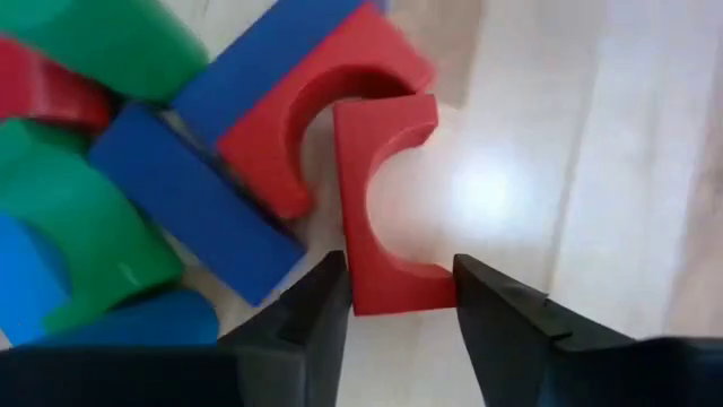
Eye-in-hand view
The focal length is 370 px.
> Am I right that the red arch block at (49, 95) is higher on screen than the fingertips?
Yep.
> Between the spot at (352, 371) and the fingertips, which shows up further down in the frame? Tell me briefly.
In the frame, the spot at (352, 371) appears further down.
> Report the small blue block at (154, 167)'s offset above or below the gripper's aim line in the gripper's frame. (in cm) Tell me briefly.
Move 2.6 cm up.
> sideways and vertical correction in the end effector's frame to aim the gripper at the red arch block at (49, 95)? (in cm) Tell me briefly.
It's 10.5 cm left and 4.9 cm up.
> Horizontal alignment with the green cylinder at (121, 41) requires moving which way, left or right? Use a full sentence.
To bring the tool in line with the green cylinder at (121, 41), nudge it left.
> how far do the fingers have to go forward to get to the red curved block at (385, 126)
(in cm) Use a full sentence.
The axial distance from the jaws to the red curved block at (385, 126) is 0.7 cm.
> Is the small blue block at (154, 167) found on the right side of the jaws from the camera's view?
Nope.
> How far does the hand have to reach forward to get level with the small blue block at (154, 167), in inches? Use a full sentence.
Along where the gripper points, the separation between its tips and the small blue block at (154, 167) is 0.7 in.
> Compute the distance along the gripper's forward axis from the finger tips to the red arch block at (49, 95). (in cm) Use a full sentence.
Along the gripper's pointing direction, the red arch block at (49, 95) lies ahead of the fingertips by 1.7 cm.
